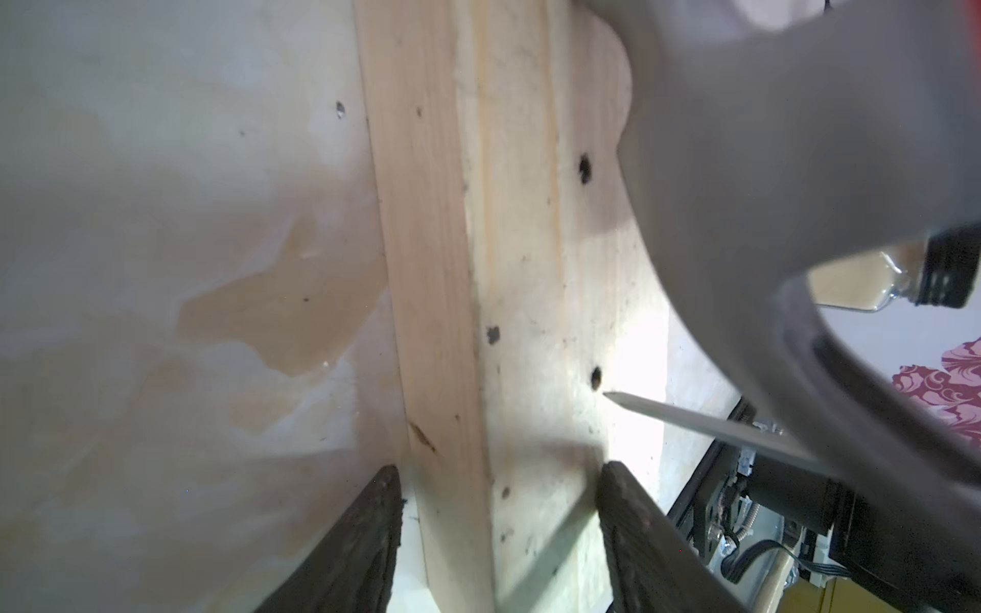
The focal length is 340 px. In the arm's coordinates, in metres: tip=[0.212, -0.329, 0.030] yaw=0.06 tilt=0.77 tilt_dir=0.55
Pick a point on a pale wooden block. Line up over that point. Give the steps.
Pale wooden block: pixel (531, 265)
Where the gripper would land: (494, 486)
Error right in the image ≈ -0.008 m, after correcting for the viewing angle (in raw pixels, the point is right of the landing spot)
Error up in the image ≈ 0.059 m
Image right, in the arm's axes = (cos(yaw), sin(yaw)) = (cos(0.06), sin(0.06)) = (0.998, 0.060)
Image up, in the arm's axes = (-sin(yaw), cos(yaw)) = (-0.060, 0.998)
Move = error right × image right + error up × image up = -0.008 × (0.998, 0.060) + 0.059 × (-0.060, 0.998) = (-0.012, 0.058) m
New position = tip + move = (0.212, -0.329) + (-0.012, 0.058) = (0.200, -0.271) m
Distance to move = √((-0.012)² + 0.058²) = 0.059 m
Lined up before moving (within 0.02 m)? 0.059 ≥ 0.02, so no
